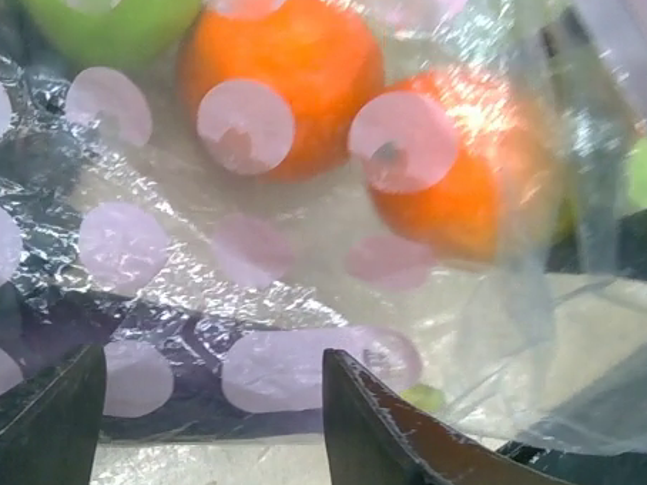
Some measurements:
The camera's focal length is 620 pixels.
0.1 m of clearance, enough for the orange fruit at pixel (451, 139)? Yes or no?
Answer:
Yes
